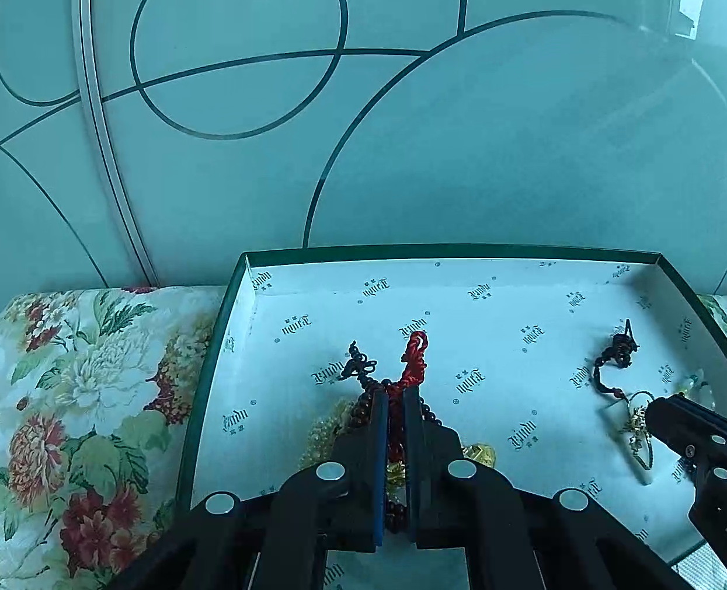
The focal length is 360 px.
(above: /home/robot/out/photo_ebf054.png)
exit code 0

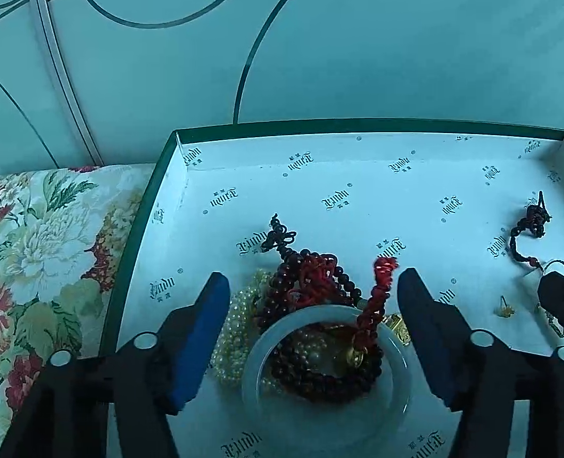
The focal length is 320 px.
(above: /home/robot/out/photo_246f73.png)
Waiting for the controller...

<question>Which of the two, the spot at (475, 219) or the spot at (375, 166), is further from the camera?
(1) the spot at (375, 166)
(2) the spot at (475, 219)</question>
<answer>(1)</answer>
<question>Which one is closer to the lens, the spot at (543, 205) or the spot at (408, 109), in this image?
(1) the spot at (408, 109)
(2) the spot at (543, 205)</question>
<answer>(2)</answer>
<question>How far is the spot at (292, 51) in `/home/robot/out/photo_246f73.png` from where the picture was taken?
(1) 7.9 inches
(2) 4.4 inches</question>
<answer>(1)</answer>
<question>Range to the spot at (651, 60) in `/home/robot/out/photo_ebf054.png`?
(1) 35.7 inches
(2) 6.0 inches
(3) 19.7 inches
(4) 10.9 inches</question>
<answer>(2)</answer>
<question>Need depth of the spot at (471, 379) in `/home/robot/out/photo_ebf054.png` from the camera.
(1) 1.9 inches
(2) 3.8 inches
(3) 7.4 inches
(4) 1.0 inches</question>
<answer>(3)</answer>
